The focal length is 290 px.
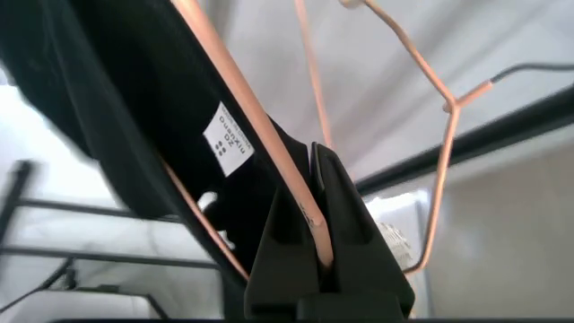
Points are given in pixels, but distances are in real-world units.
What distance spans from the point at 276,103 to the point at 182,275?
2.147 feet

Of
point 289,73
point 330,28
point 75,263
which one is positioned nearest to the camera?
point 330,28

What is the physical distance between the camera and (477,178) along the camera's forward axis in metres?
1.168

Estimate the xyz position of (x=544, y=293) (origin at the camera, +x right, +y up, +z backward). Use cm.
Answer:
(83.9, -42.3, -91.3)

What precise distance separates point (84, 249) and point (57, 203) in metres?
0.170

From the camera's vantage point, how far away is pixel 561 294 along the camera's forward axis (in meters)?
0.878

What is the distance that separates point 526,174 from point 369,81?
83.6 centimetres

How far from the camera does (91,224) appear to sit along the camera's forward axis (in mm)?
905

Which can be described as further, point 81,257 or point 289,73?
point 81,257

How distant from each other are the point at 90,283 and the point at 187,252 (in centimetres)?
29.2

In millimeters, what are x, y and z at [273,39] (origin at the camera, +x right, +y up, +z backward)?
(-21, 228, -532)

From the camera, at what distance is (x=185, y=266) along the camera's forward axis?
962 mm

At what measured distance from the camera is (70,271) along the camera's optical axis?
84.5cm

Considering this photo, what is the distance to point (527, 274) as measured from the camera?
96.2 cm

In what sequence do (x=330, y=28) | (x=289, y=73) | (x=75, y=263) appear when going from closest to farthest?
(x=330, y=28) < (x=289, y=73) < (x=75, y=263)

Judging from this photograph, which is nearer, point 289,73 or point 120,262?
point 289,73

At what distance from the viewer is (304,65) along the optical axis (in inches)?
23.00

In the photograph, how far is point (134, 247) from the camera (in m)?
0.929

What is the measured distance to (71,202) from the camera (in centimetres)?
90.5

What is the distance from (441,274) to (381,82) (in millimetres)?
1037

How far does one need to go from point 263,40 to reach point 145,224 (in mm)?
740

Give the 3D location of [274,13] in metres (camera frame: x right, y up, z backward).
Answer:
(-0.016, 0.255, -0.490)

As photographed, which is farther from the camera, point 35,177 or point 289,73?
point 35,177
